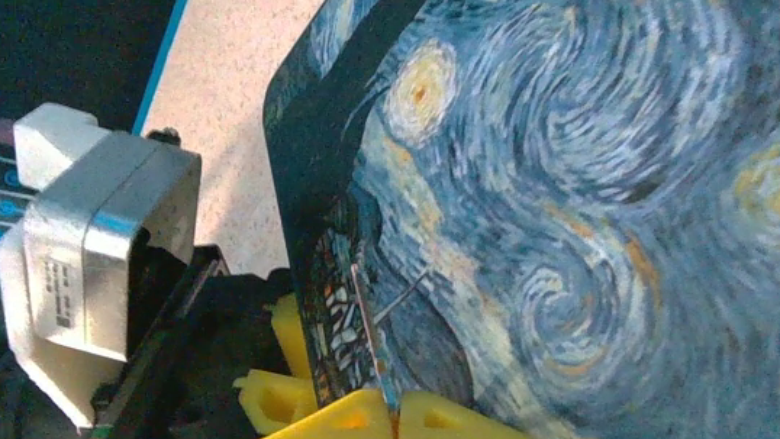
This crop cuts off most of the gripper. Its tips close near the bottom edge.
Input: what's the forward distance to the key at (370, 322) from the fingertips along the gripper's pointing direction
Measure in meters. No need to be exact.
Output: approx. 0.03 meters
